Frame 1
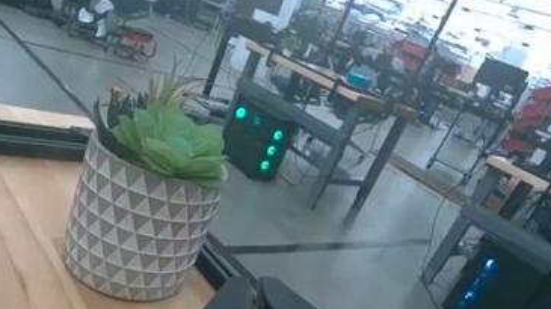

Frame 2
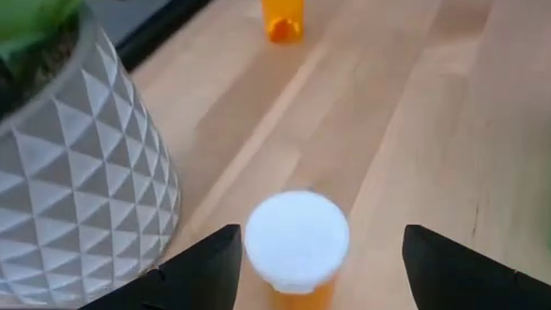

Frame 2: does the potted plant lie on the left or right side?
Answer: left
